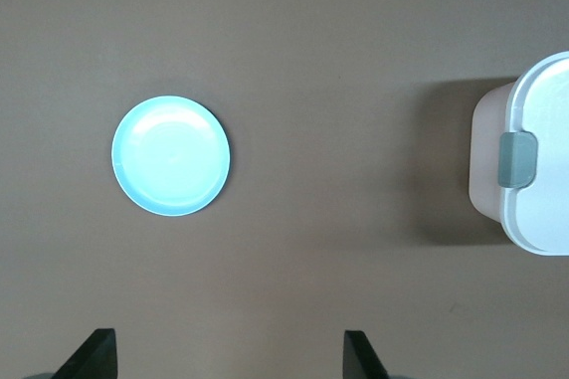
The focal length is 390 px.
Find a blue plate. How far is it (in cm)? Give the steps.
Location: (169, 147)
Endpoints: (170, 95), (170, 215)
Size in the image = 215 - 95 = 120 px
True size ≈ 18.4 cm
Distance = focal length × true size / size in the image = 390 × 18.4 / 120 = 59.8 cm
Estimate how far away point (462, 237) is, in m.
0.613
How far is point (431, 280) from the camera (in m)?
0.628
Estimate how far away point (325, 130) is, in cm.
59.3
